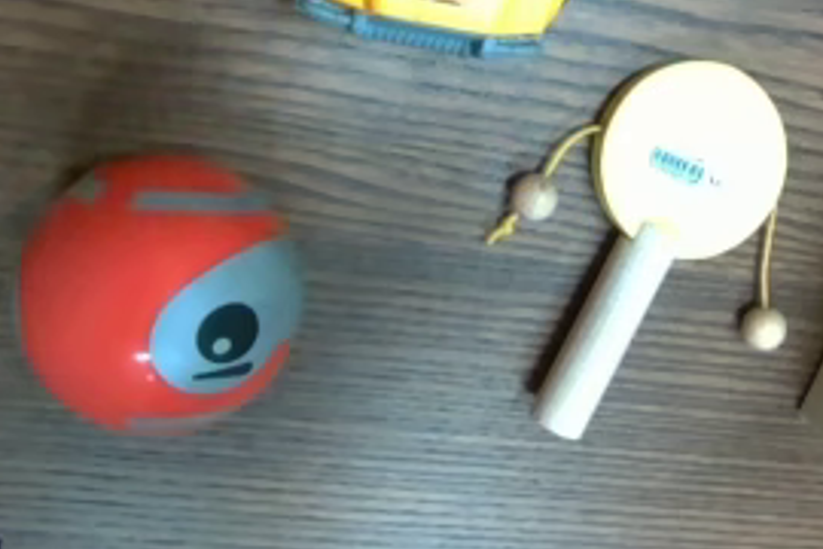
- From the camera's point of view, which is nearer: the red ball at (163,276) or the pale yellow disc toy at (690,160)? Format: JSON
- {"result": "red ball"}
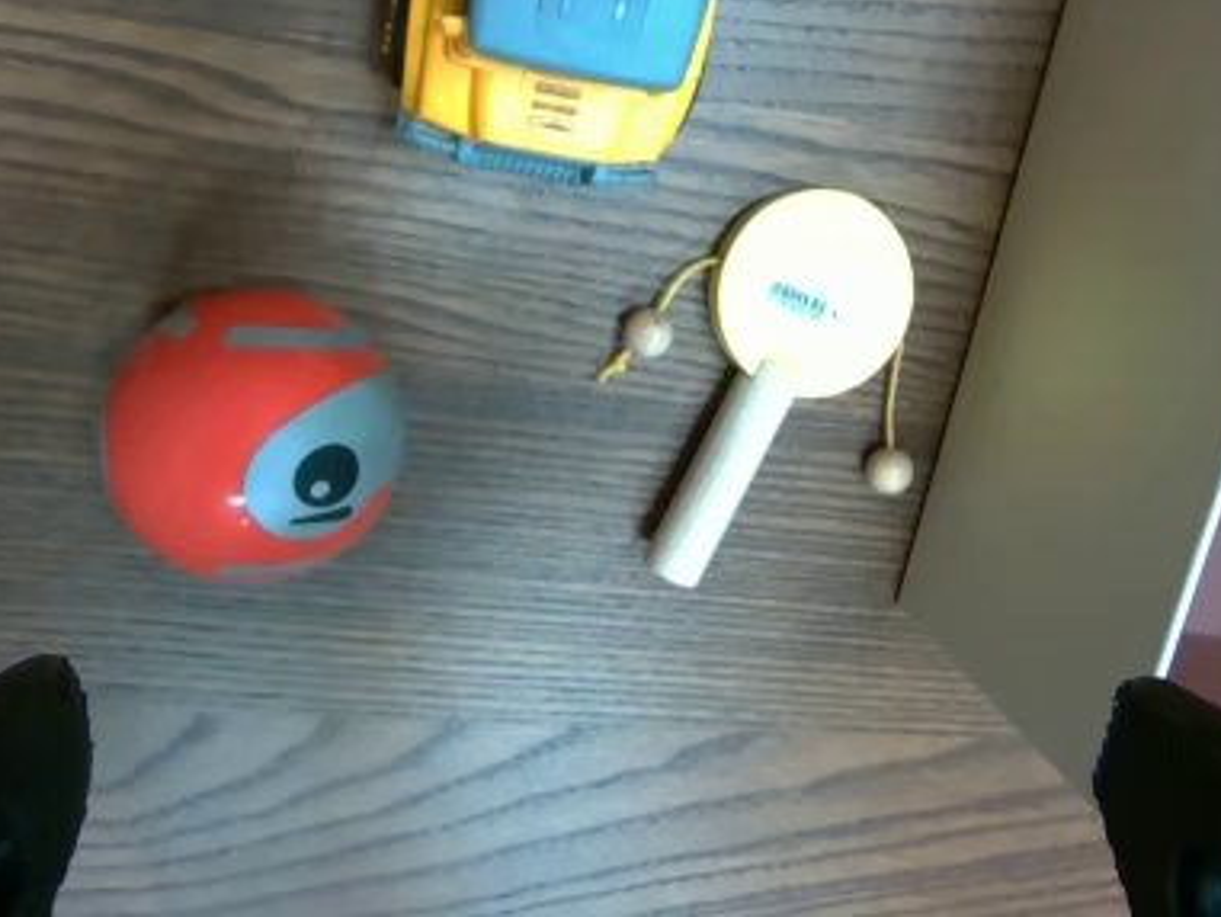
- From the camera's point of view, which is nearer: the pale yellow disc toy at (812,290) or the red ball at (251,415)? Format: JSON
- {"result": "red ball"}
